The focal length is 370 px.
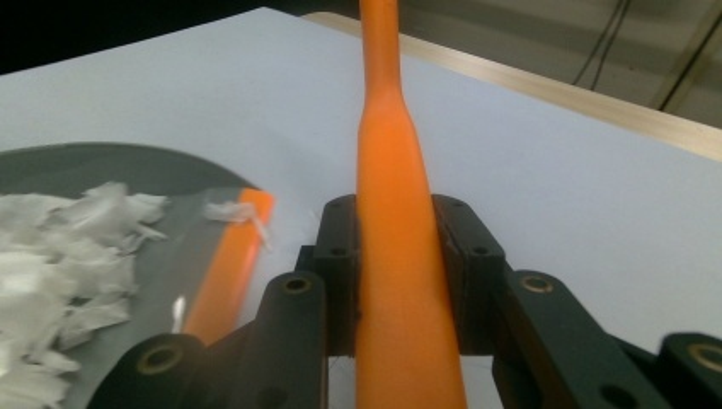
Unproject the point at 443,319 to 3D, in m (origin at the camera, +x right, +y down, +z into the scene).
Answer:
(0.017, 0.024, 0.078)

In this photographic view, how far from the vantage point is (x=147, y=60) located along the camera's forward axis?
345 mm

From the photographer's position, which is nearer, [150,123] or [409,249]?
[409,249]

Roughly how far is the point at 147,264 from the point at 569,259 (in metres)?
0.200

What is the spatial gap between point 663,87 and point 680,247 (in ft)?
4.060

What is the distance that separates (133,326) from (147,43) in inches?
13.49

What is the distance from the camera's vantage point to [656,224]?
0.650 ft

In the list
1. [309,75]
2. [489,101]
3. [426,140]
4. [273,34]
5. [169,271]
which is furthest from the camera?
[273,34]

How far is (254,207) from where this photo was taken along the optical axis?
0.636 feet

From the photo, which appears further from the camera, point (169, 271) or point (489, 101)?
point (489, 101)

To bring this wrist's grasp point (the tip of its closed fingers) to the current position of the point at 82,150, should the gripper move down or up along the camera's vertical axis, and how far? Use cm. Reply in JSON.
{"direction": "up", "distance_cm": 3.4}

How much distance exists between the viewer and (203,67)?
1.097 ft

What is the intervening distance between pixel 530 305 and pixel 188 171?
0.193 m

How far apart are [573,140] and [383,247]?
22.7 centimetres

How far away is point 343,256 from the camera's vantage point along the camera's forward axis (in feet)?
0.250

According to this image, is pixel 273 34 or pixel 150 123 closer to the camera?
pixel 150 123

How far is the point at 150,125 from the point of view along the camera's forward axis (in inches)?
10.25

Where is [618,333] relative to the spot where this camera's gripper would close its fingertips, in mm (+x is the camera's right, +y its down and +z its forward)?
(97, 47, 38)

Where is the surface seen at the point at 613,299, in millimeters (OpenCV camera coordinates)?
(112, 42, 162)

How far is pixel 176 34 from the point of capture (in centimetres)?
39.7

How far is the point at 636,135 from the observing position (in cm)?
26.5

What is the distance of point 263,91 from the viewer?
303 mm

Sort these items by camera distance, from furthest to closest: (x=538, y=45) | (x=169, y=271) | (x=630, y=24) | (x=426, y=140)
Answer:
(x=538, y=45)
(x=630, y=24)
(x=426, y=140)
(x=169, y=271)

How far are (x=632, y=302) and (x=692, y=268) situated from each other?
0.143 feet

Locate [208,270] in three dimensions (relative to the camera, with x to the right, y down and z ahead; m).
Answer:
(-0.069, 0.030, 0.167)

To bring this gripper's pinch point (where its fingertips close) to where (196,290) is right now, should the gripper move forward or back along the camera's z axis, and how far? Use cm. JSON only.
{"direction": "forward", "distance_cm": 4.8}

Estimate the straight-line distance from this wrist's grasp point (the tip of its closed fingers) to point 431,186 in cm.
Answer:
11.1
